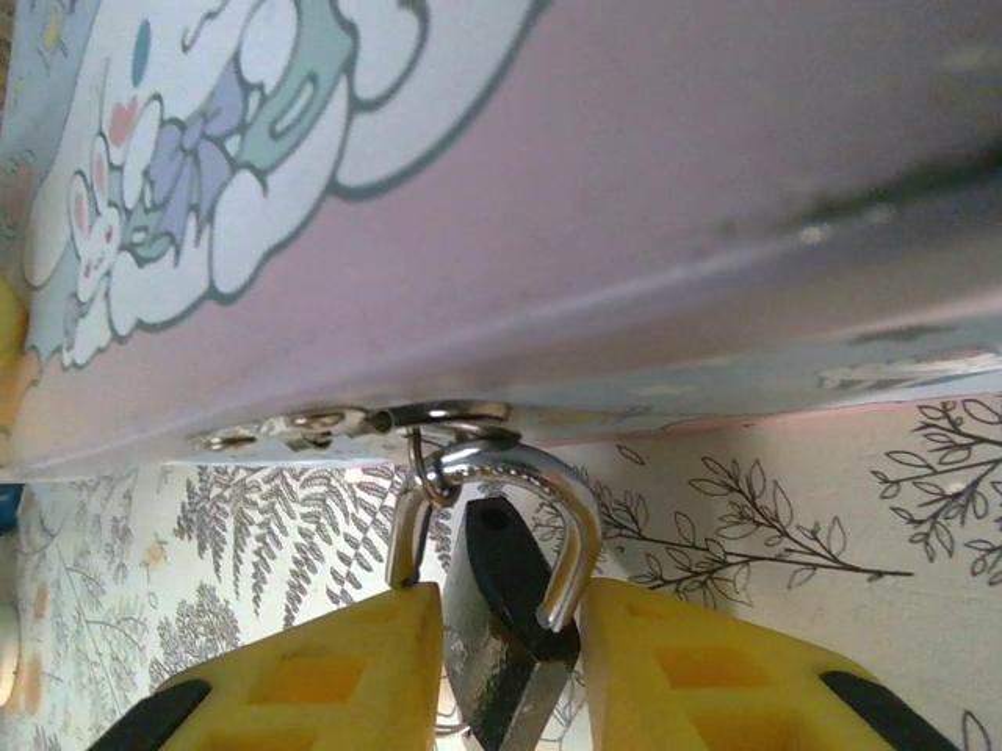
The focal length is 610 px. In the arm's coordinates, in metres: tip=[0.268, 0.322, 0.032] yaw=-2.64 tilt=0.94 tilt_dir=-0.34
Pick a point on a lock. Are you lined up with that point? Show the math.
Lock: pixel (498, 657)
Spot straight below the gripper: (513, 607)
Error right in the image ≈ 0.000 m
Error up in the image ≈ -0.007 m
Image right, in the arm's axes = (cos(yaw), sin(yaw)) = (cos(-2.64), sin(-2.64)) = (-0.877, -0.481)
Image up, in the arm's axes = (-sin(yaw), cos(yaw)) = (0.481, -0.877)
Move = error right · image right + error up · image up = 0.000 · (-0.877, -0.481) + (-0.007) · (0.481, -0.877) = (-0.003, 0.006) m
Goal = tip + move = (0.268, 0.322) + (-0.003, 0.006) = (0.265, 0.328) m
Length of the move = √((-0.003)² + 0.006²) = 0.007 m
Lined up (within 0.02 m)? 0.007 < 0.02, so yes
